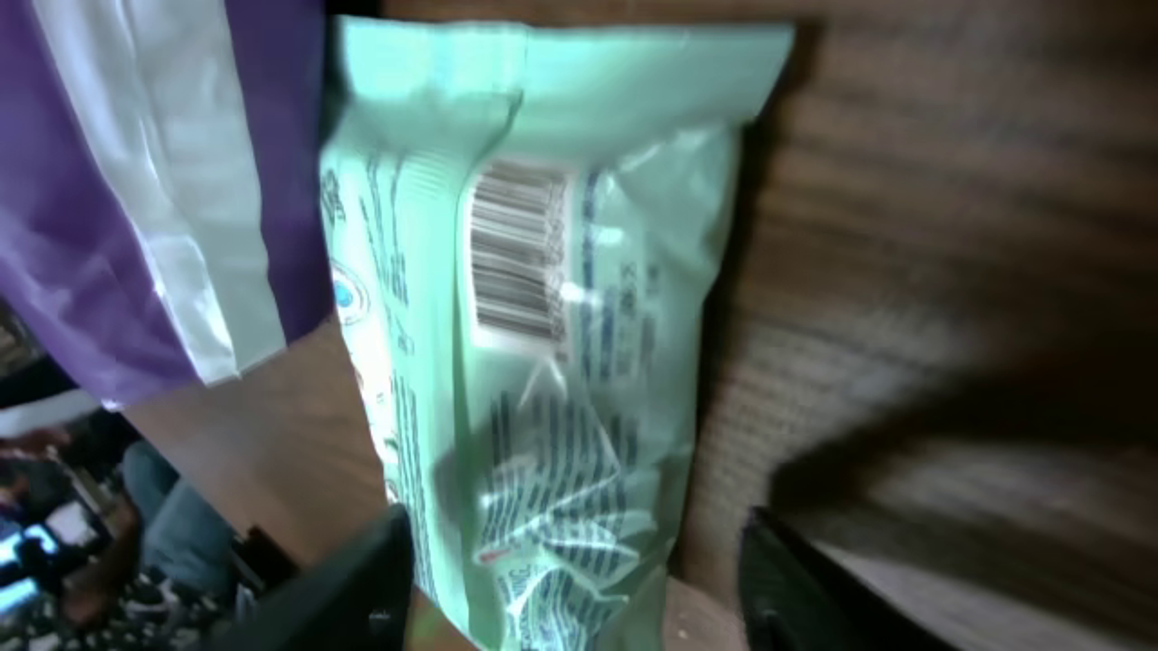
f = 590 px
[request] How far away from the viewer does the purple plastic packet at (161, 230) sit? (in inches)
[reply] 3.7 inches.
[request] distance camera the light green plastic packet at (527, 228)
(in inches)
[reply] The depth is 2.8 inches.
